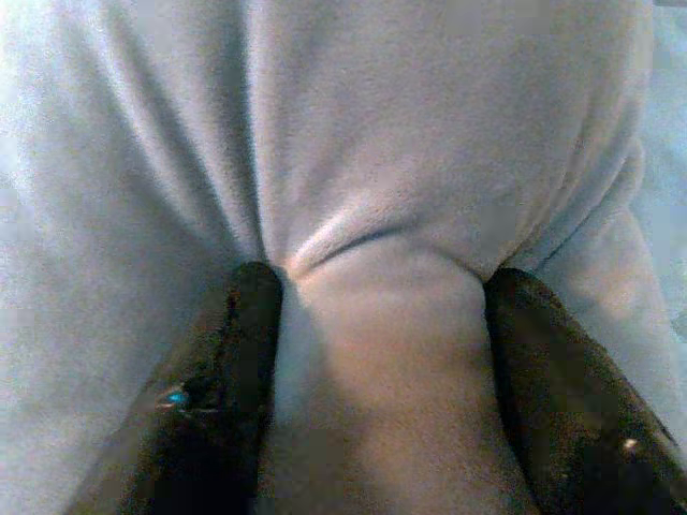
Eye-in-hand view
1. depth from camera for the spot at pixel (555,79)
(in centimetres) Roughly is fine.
Somewhere near 7 centimetres.
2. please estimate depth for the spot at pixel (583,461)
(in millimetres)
I'd estimate 61 millimetres.
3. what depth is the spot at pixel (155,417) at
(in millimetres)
I'd estimate 58 millimetres.
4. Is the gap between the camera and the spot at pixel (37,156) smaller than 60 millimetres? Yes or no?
no
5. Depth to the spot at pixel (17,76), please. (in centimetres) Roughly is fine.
8 centimetres, roughly.
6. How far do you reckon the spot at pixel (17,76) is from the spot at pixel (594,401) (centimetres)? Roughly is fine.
approx 11 centimetres
